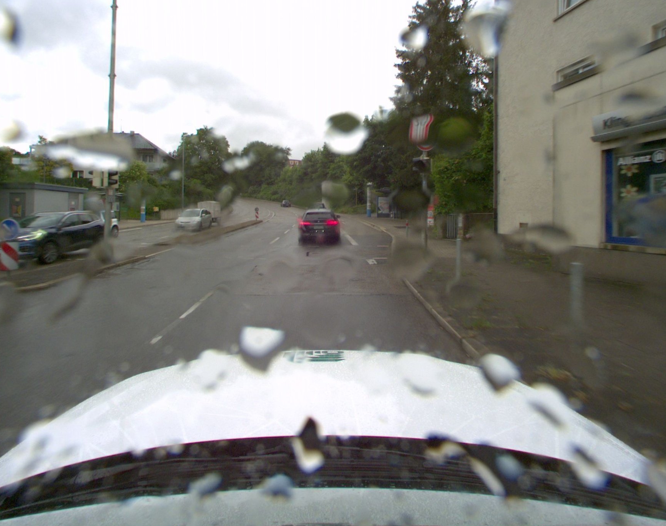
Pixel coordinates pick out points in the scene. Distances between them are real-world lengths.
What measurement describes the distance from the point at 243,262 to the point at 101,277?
3730mm

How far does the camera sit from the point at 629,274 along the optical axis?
262 inches

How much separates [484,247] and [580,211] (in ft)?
19.6

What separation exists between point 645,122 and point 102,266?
12184 mm

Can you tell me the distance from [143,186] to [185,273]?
125 ft

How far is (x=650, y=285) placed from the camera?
637 centimetres

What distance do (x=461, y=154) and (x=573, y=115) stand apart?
9.38 m

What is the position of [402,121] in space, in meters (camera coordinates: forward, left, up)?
(10.30, -1.96, 4.00)

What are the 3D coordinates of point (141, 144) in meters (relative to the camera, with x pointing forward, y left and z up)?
(52.21, 28.90, 17.59)

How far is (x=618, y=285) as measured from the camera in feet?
21.9

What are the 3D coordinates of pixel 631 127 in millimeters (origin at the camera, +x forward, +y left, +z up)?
(6224, -4884, 2226)

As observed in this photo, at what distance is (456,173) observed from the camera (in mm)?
16770

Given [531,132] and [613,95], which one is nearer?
[613,95]

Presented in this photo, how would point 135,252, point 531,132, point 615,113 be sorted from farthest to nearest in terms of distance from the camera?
point 135,252, point 531,132, point 615,113

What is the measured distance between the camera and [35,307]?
25.0 ft

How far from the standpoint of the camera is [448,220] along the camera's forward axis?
658 inches

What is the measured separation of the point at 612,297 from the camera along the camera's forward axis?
598 cm

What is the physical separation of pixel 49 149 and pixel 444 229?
178 ft

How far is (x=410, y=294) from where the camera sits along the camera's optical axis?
6.94 m

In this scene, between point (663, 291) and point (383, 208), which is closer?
point (663, 291)

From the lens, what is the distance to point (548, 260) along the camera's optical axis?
27.6 ft

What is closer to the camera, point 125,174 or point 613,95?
point 613,95

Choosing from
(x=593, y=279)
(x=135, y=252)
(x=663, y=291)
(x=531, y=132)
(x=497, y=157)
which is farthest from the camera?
(x=135, y=252)
